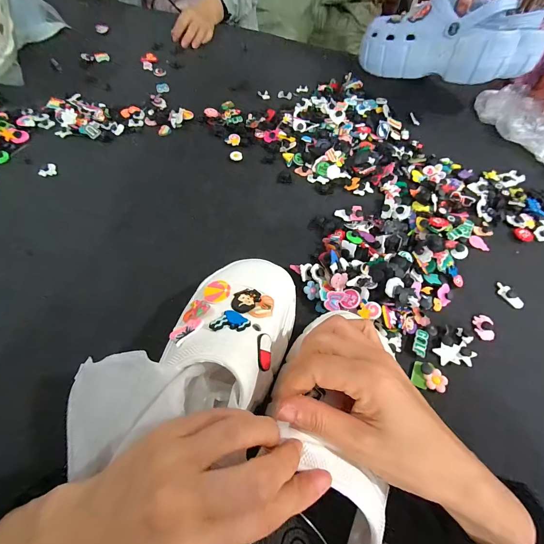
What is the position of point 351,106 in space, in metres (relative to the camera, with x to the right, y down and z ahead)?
(0.151, -0.320, 0.532)

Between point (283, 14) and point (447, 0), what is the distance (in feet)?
3.861

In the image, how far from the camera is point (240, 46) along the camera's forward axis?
65.9cm

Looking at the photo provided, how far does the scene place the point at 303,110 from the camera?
1.721 ft

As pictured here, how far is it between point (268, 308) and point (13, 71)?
2.404 feet

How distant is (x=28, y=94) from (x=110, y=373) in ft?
2.066

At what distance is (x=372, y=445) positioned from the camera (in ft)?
0.595

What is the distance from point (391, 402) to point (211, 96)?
23.71 inches

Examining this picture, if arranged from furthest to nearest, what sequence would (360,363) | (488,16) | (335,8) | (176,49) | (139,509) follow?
(335,8) > (176,49) > (488,16) > (360,363) > (139,509)

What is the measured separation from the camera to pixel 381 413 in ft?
0.590

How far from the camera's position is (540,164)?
494mm

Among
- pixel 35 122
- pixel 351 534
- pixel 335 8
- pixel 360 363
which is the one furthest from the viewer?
pixel 335 8

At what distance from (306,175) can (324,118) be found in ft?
0.478

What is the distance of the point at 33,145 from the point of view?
0.456m

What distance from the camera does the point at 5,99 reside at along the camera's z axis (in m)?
0.510

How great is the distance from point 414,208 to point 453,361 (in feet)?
0.726

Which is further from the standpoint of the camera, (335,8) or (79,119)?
(335,8)

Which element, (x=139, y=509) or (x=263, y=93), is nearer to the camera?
(x=139, y=509)

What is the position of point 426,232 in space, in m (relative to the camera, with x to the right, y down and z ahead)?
(0.217, -0.057, 0.402)

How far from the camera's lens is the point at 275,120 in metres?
0.515

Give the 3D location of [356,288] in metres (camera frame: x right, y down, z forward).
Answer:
(0.103, 0.019, 0.351)

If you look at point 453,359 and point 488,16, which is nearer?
point 453,359

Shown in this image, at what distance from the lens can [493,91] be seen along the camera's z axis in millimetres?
592
